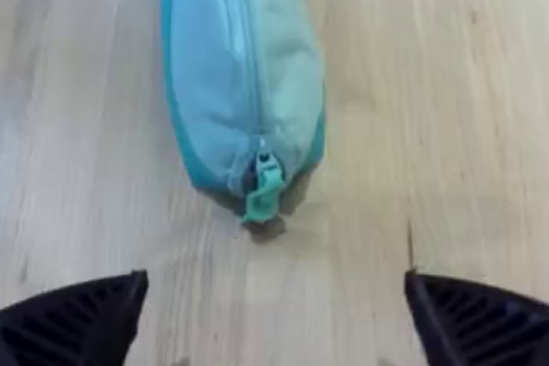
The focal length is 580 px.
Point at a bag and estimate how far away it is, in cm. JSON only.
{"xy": [241, 54], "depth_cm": 26.5}
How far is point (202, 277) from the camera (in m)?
0.312
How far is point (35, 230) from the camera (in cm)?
32.1
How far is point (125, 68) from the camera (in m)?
0.364
